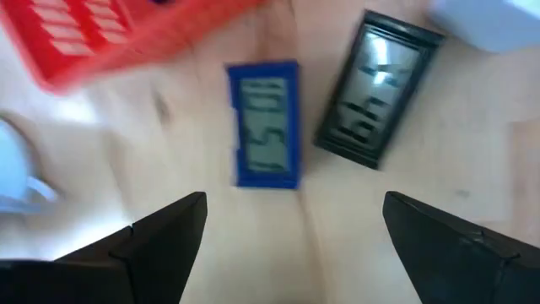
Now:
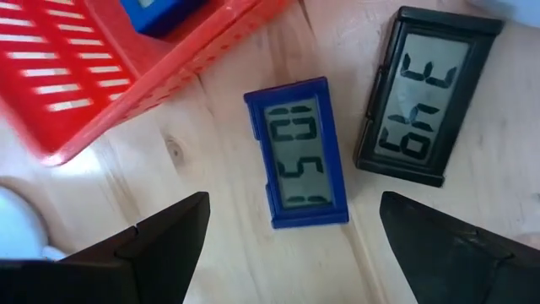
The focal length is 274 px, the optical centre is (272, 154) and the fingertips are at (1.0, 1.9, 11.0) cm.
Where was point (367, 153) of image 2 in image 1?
[323, 132]
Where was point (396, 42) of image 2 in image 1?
[360, 40]
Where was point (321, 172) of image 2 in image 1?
[283, 143]
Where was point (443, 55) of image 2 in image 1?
[396, 57]
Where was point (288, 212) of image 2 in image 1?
[251, 174]
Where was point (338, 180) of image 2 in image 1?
[295, 152]
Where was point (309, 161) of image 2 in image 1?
[274, 132]
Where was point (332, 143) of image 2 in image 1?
[295, 120]
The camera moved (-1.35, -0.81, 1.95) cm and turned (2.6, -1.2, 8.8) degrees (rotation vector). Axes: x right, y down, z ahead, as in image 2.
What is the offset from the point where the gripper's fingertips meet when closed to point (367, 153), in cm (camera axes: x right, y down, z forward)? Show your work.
In image 1: (323, 132)
Lens distortion: small
Corrected for the turn = (323, 132) rotated by (-2.6, 1.2, -8.8) degrees = (326, 136)
Disparity in x = 326 - 367 = -41 px
Pixels from centre = 326 - 272 = 54 px
Depth = (focal length * move right - pixels from centre * move ahead) / disparity = (274 * (-1.35) - 54 * 1.95) / (-41) = (-369.9 - 105.3) / (-41) = -475.2 / (-41) = 11.6 cm
Right of the camera = (x - centre x) * depth / focal length = (367 - 272) * 11.6 / 274 = 4.0 cm
Down from the camera = (y - centre y) * depth / focal length = (153 - 154) * 11.6 / 274 = 0.0 cm
From the fingertips = (right, down, depth) - fingertips = (4.0, 0.0, 11.6) - (1.0, 1.9, 11.0) = (3.0, -1.9, 0.6) cm
Between the fingers? maybe
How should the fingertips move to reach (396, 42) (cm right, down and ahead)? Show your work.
In image 1: (360, 40)
Lens distortion: small
Corrected for the turn = (360, 40) rotated by (-2.6, 1.2, -8.8) degrees = (347, 41)
Disparity in x = 347 - 396 = -49 px
Pixels from centre = 347 - 272 = 75 px
Depth = (focal length * move right - pixels from centre * move ahead) / disparity = (274 * (-1.35) - 75 * 1.95) / (-49) = (-369.9 - 146.25) / (-49) = -516.15 / (-49) = 10.5 cm
Right of the camera = (x - centre x) * depth / focal length = (396 - 272) * 10.5 / 274 = 4.8 cm
Down from the camera = (y - centre y) * depth / focal length = (42 - 154) * 10.5 / 274 = -4.3 cm
From the fingertips = (right, down, depth) - fingertips = (4.8, -4.3, 10.5) - (1.0, 1.9, 11.0) = (3.8, -6.2, -0.5) cm
Between the fingers? no
